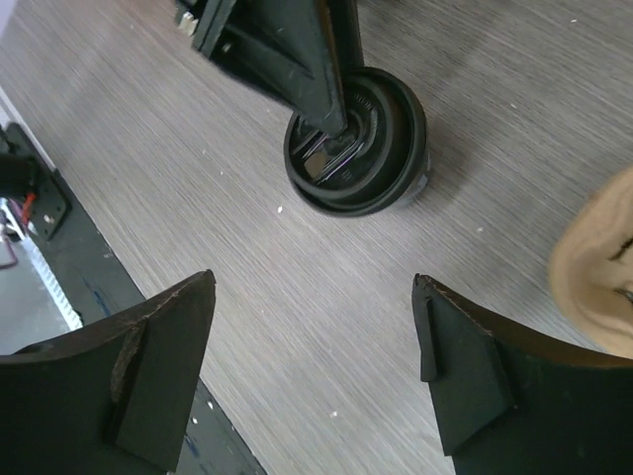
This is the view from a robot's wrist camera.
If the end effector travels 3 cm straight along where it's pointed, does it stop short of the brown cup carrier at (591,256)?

Yes.

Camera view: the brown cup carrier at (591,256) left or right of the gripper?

It's right for the brown cup carrier at (591,256).

